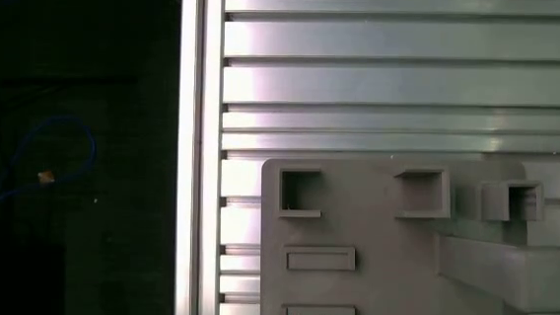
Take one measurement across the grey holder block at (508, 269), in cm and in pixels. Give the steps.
True size ≈ 2.8 cm
Edges: (504, 301), (511, 246)
Apparent size = √((511 - 504)² + (301 - 246)²) = 55 px
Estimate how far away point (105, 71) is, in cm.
120.1
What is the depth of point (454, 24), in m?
0.33
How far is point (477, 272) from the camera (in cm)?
23.9
